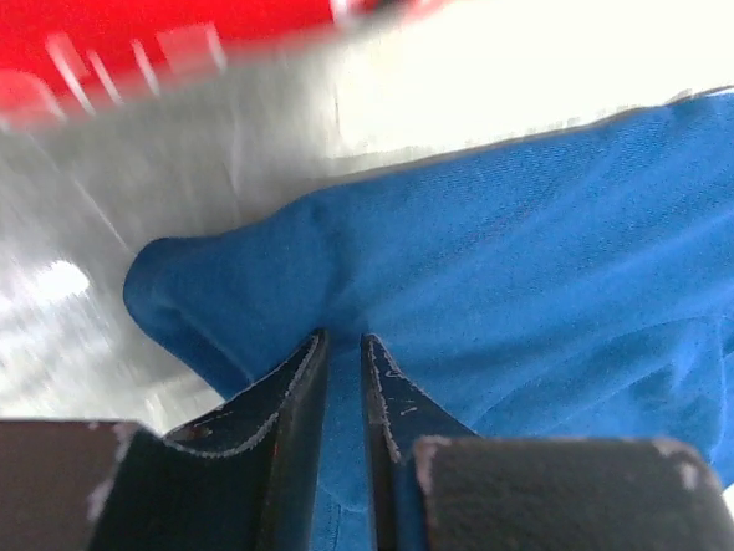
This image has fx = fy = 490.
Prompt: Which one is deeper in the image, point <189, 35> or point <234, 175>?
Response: Point <234, 175> sits farther back.

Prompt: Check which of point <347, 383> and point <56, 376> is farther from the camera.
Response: I think point <347, 383>.

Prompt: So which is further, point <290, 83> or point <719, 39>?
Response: Looks like point <719, 39>.

